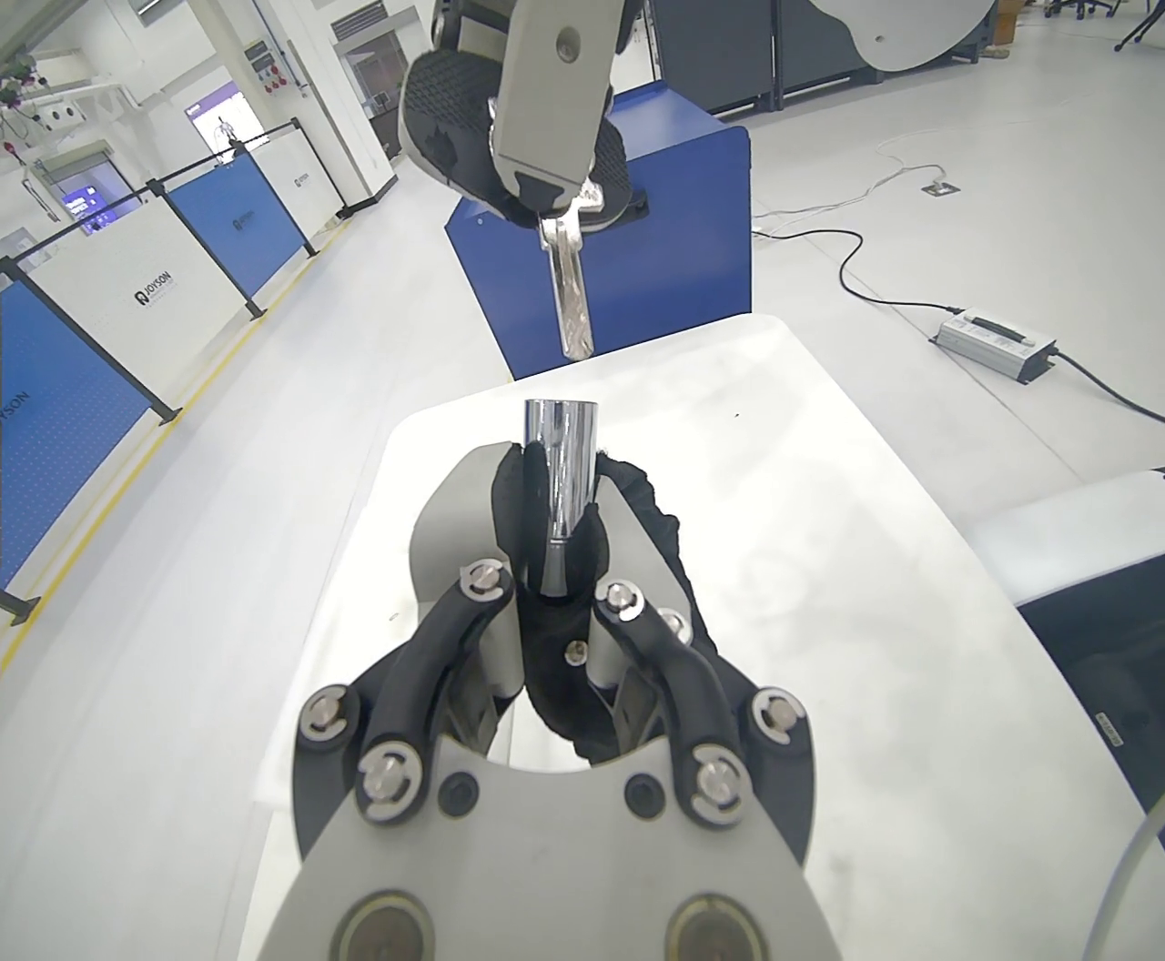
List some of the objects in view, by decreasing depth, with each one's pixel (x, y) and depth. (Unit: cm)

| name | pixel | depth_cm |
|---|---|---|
| white partition panel | [289, 164] | 440.6 |
| blue partition panel | [231, 207] | 364.4 |
| white partition panel | [142, 286] | 282.5 |
| silver power adapter | [1021, 354] | 105.2 |

